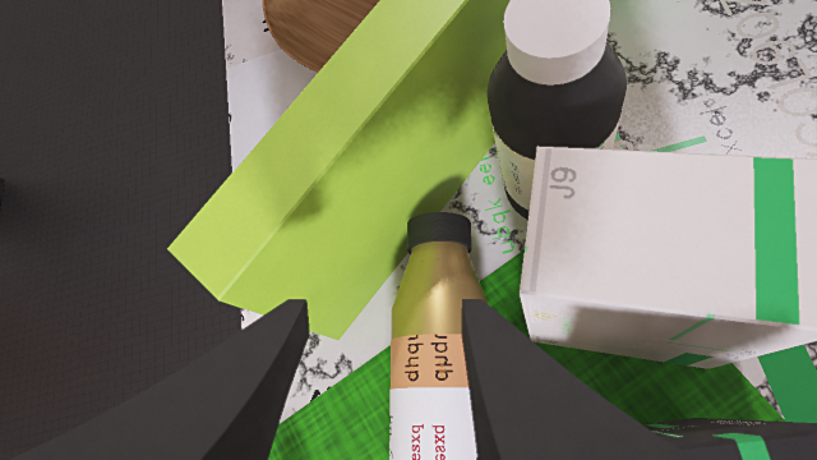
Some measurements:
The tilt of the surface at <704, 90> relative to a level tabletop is 0 deg.
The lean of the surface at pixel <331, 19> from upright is 90 deg.
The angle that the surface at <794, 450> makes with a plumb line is 90 deg.
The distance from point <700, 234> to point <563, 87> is 6 centimeters.
